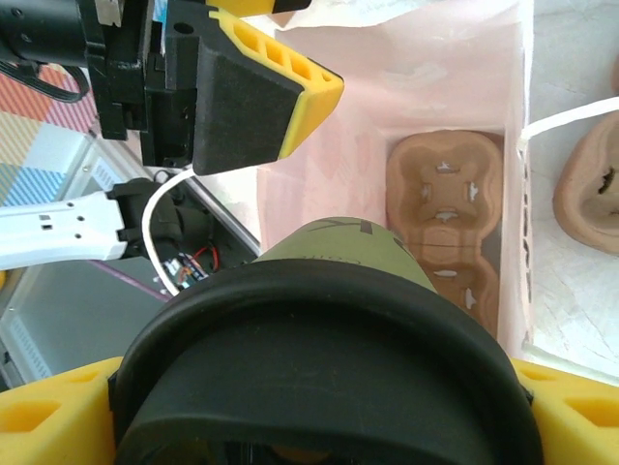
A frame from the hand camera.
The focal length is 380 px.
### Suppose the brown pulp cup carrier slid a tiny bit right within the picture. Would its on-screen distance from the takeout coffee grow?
yes

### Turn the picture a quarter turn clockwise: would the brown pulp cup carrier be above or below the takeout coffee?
below

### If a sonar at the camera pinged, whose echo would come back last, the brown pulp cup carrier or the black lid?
the brown pulp cup carrier

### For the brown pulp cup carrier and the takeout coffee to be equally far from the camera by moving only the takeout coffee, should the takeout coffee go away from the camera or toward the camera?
away from the camera

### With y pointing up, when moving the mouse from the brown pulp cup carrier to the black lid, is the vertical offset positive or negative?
negative

